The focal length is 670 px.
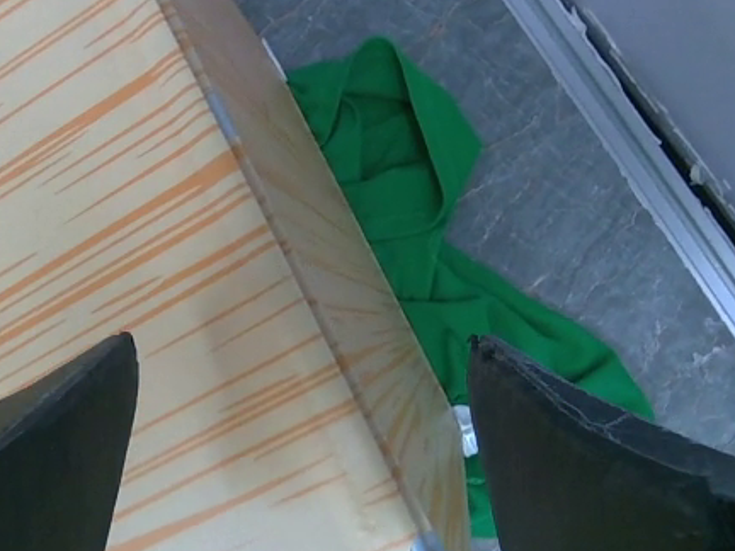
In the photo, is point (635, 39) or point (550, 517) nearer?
point (550, 517)

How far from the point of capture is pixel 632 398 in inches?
18.14

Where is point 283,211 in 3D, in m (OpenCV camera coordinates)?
(-0.024, -0.018, 0.190)

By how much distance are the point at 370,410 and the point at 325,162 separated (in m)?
0.339

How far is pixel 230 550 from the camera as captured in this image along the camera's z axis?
0.558 feet

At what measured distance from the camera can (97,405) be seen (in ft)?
0.383

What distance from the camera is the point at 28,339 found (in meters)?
0.179

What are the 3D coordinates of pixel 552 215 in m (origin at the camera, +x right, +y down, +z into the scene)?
(0.131, -0.043, 0.490)

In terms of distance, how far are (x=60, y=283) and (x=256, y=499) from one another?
8.0cm

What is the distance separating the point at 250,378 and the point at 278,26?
42.0 centimetres

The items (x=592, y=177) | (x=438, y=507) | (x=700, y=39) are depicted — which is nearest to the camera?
(x=438, y=507)

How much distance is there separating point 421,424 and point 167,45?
0.161 m

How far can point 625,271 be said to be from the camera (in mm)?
482

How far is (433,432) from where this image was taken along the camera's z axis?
0.928 ft

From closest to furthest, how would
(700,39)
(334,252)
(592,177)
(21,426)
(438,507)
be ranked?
(21,426), (438,507), (334,252), (700,39), (592,177)

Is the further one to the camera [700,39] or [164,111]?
[700,39]

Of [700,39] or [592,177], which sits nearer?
[700,39]

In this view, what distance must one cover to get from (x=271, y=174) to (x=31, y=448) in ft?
0.423

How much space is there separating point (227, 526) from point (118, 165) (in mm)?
102

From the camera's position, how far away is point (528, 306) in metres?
0.476

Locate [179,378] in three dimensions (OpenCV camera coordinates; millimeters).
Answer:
(-50, 28, 174)

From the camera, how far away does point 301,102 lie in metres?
0.495

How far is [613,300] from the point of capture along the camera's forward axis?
48.1 centimetres
